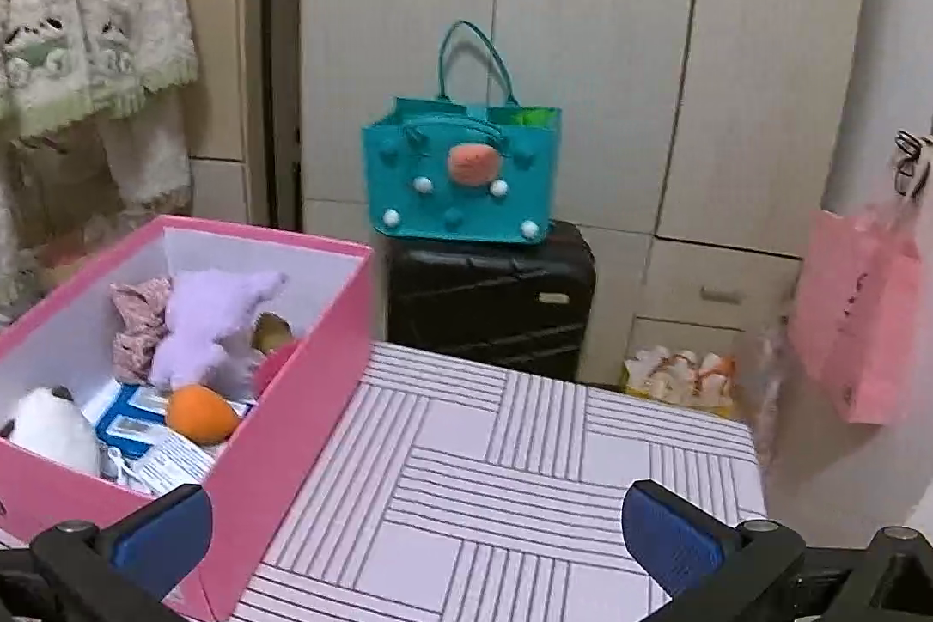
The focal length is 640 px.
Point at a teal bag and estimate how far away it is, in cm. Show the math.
Position in the image: (464, 170)
Opposite edges: (371, 125), (559, 137)
Size in the image = sqrt((559 - 371)^2 + (137 - 125)^2) = 188 px
True size: about 29.0 cm
Depth = focal length * true size / size in the image = 640 * 29.0 / 188 = 98.7 cm
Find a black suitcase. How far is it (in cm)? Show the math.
Position in the image: (494, 299)
Opposite edges: (386, 264), (591, 306)
Size in the image = sqrt((591 - 386)^2 + (306 - 264)^2) = 209 px
True size: about 35.0 cm
Depth = focal length * true size / size in the image = 640 * 35.0 / 209 = 107.2 cm
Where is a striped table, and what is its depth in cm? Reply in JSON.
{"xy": [494, 505], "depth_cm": 42.4}
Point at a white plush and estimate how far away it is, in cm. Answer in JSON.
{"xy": [51, 428], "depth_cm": 35.2}
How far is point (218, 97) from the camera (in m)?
1.256
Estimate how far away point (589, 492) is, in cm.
43.7
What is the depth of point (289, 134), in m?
1.416
